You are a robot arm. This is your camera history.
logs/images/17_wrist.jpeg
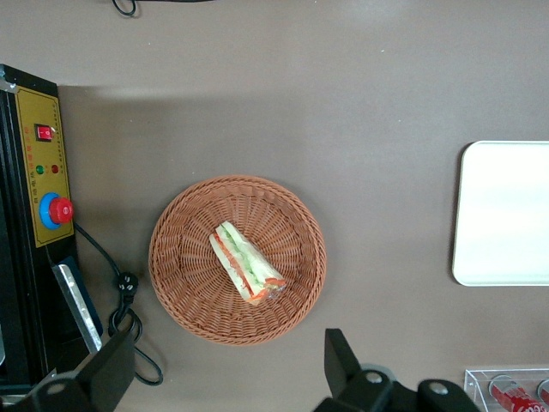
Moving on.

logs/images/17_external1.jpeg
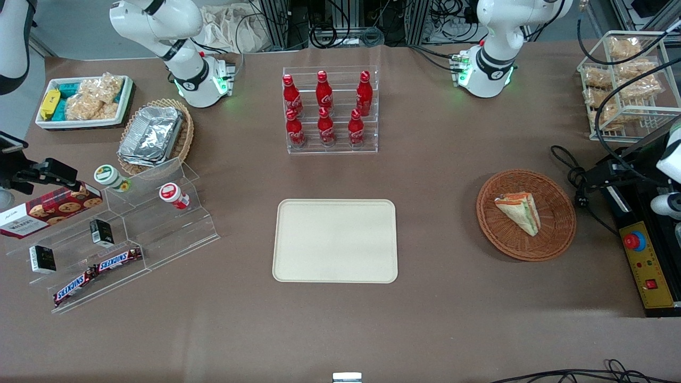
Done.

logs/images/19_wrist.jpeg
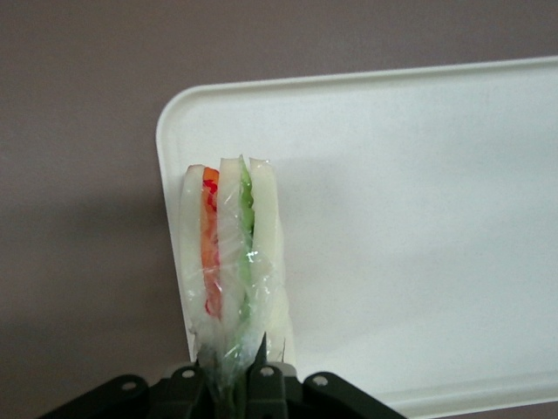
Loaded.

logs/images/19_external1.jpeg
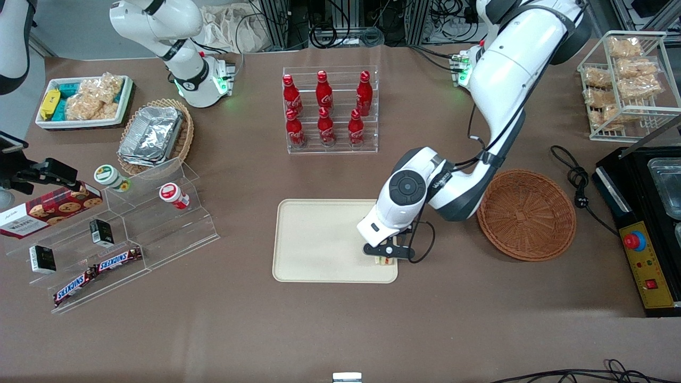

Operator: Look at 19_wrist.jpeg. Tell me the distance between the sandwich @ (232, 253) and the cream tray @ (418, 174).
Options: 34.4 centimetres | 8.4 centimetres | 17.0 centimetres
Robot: 17.0 centimetres
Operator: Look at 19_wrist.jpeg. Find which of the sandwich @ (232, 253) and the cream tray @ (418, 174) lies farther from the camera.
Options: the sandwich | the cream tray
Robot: the cream tray
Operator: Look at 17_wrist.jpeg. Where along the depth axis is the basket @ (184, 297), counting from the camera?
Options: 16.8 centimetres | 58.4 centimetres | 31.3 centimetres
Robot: 58.4 centimetres
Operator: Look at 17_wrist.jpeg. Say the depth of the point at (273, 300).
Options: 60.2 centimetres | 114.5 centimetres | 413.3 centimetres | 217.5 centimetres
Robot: 60.2 centimetres
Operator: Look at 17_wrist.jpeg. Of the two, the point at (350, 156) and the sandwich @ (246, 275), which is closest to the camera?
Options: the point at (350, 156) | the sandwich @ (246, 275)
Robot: the sandwich @ (246, 275)
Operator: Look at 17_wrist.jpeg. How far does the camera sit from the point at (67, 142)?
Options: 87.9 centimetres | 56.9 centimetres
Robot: 56.9 centimetres
